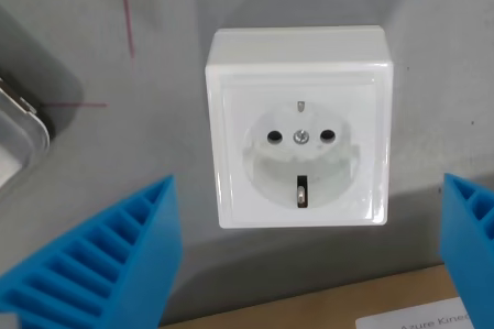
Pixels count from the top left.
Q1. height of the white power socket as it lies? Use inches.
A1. I'd say 2.0 inches.

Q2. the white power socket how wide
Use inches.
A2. It measures about 2.3 inches.

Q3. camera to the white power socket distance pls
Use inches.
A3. 9.2 inches from the camera.

